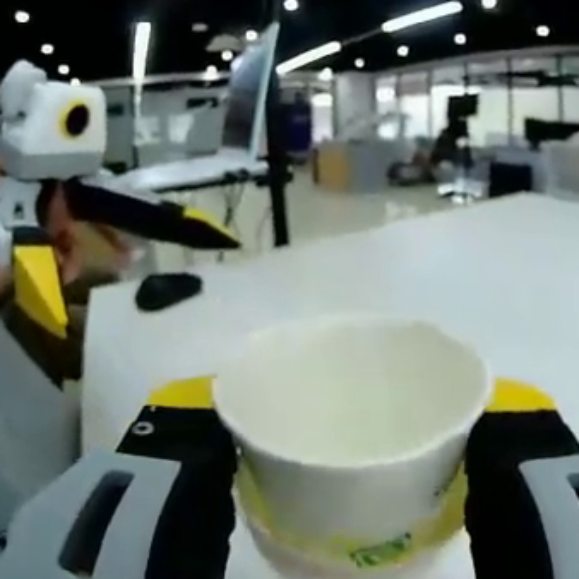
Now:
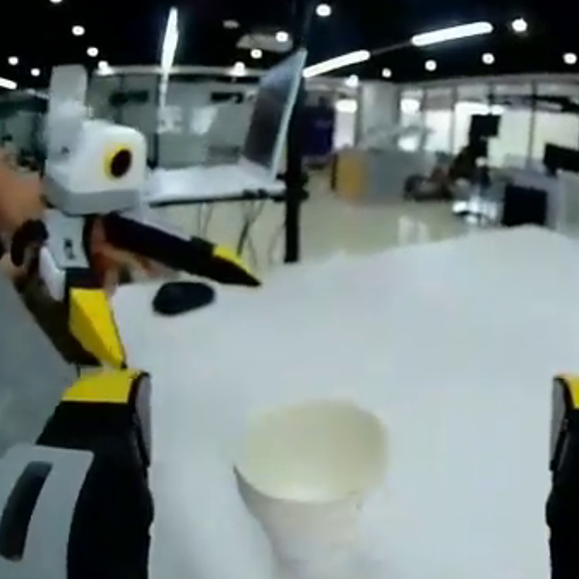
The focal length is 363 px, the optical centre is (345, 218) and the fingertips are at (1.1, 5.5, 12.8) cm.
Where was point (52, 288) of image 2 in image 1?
[1, 257]
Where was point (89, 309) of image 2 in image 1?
[34, 268]
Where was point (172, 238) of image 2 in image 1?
[138, 203]
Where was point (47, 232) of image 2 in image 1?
out of view
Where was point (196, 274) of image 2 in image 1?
[167, 244]
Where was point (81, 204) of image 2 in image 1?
[36, 168]
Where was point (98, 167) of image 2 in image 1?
[53, 126]
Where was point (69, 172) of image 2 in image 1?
[23, 134]
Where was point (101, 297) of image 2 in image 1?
[49, 255]
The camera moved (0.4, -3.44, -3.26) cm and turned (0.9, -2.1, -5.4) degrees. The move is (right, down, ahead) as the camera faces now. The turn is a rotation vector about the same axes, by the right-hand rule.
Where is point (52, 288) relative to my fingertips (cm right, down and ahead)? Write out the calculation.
In image 1: (1, 257)
Lens distortion: too large to triangulate
Estimated depth ~ 15.5 cm
Right of the camera ~ -16.9 cm
Down from the camera ~ 4.0 cm
From the fingertips = (right, down, depth) - fingertips = (-16.9, 4.0, 15.5) - (1.1, 5.5, 12.8) = (-18.0, -1.5, 2.7) cm
Between the fingers? no
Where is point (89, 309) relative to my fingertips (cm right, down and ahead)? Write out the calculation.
In image 1: (34, 268)
Lens distortion: too large to triangulate
Estimated depth ~ 14.9 cm
Right of the camera ~ -13.2 cm
Down from the camera ~ 4.7 cm
From the fingertips = (right, down, depth) - fingertips = (-13.2, 4.7, 14.9) - (1.1, 5.5, 12.8) = (-14.3, -0.8, 2.1) cm
Between the fingers? no
